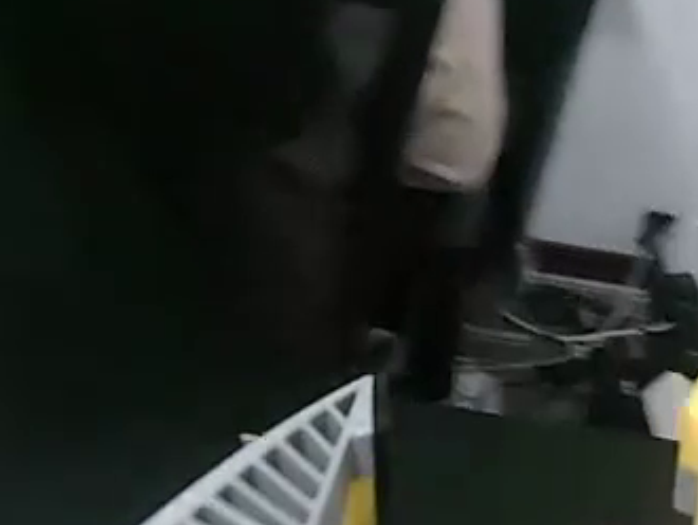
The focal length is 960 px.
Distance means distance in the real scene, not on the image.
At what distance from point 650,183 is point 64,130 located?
1.454 meters

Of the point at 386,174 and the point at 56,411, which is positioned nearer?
the point at 56,411

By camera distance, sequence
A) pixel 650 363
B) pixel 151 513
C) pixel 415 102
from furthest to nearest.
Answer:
pixel 650 363
pixel 415 102
pixel 151 513

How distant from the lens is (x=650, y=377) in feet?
5.518

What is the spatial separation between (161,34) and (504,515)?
0.320m

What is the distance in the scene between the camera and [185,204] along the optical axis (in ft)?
2.108

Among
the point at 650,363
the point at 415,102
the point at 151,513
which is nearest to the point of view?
the point at 151,513

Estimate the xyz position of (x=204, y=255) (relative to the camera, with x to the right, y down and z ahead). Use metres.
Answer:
(-0.098, -0.005, 0.669)

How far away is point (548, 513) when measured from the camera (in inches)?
19.39

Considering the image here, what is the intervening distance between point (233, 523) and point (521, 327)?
174.4cm

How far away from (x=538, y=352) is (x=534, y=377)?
0.077 m

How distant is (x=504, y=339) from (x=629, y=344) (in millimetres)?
234

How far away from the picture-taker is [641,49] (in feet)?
5.695

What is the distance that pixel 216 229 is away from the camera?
0.659m

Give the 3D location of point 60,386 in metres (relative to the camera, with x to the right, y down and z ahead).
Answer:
(-0.148, 0.063, 0.519)

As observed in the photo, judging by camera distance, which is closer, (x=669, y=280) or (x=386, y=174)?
(x=386, y=174)

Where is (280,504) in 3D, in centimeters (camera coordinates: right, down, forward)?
(-0.7, 2.6, 10.4)

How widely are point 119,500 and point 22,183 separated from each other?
0.244m

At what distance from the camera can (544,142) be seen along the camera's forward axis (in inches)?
69.68

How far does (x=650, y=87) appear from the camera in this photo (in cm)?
175.6

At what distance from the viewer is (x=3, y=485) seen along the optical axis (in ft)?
1.526

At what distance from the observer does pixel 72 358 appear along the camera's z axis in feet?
1.762

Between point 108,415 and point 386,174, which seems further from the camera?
point 386,174
